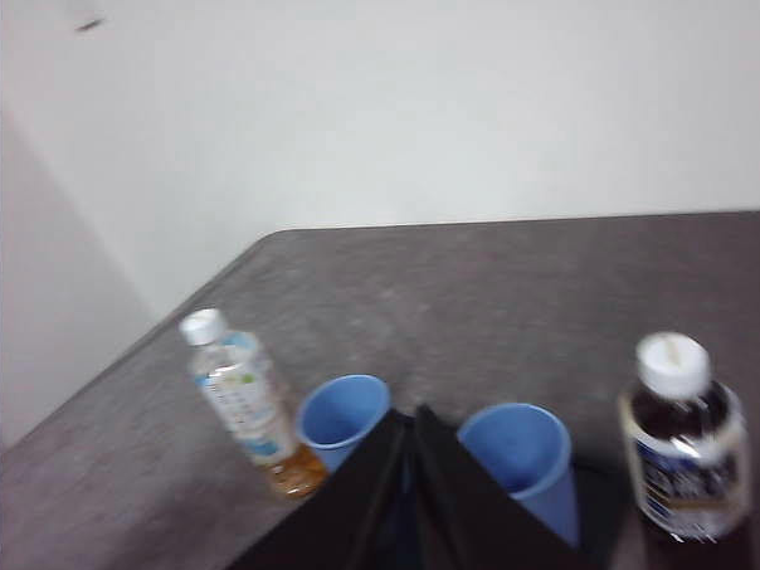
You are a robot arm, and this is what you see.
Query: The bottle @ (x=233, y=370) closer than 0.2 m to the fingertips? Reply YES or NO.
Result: NO
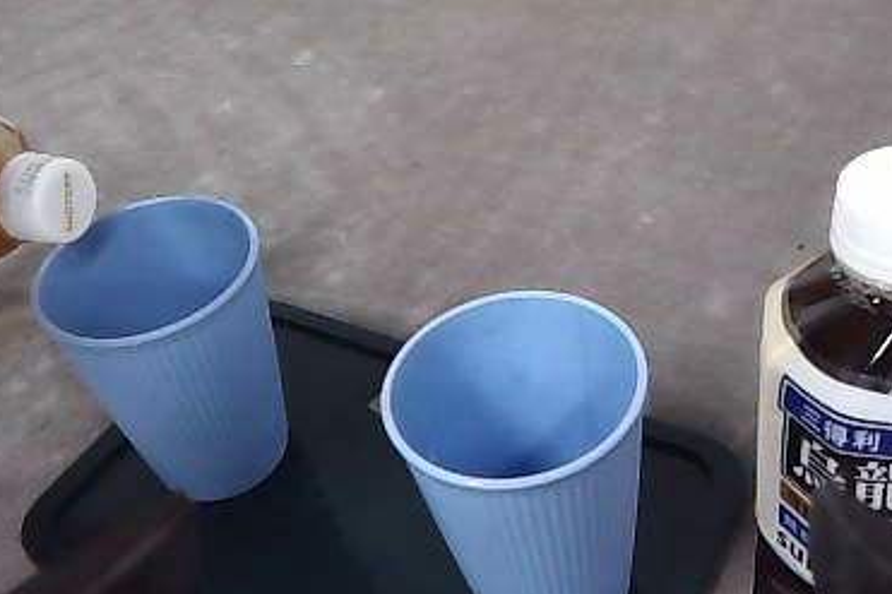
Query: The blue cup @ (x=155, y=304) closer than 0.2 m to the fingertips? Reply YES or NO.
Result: NO
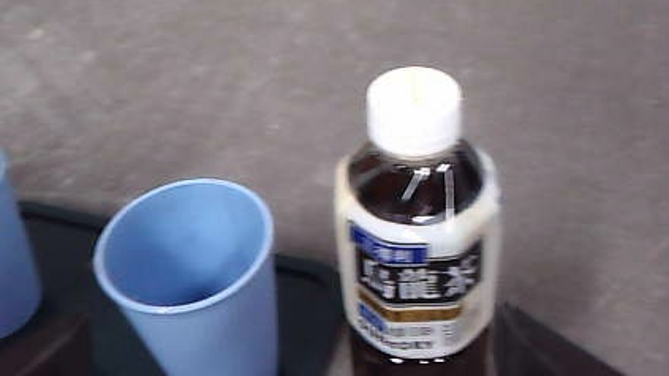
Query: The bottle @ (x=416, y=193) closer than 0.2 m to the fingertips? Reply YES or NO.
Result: YES
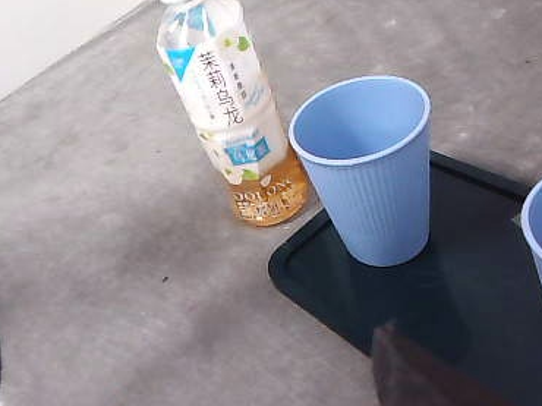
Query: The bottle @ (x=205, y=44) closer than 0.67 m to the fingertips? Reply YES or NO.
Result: YES
